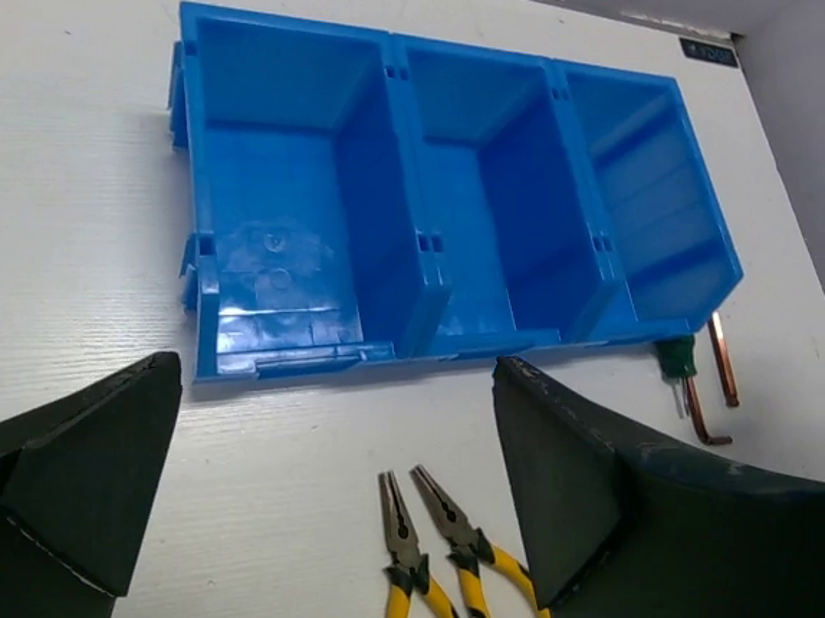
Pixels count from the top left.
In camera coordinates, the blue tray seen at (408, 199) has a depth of 38 cm.
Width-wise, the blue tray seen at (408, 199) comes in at 24 cm.
